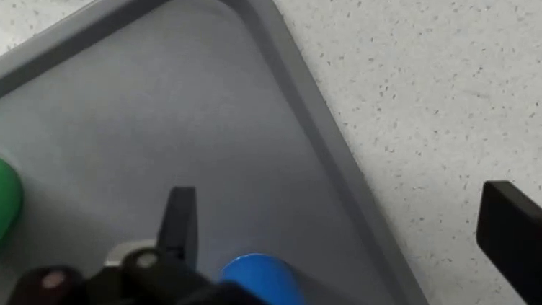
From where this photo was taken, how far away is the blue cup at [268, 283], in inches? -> 12.4in.
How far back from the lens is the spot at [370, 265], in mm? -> 363mm.
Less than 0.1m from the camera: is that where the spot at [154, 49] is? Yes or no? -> No.
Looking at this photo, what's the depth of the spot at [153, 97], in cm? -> 32.4cm.
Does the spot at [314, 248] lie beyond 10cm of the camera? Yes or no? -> Yes.
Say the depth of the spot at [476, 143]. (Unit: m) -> 0.347m.
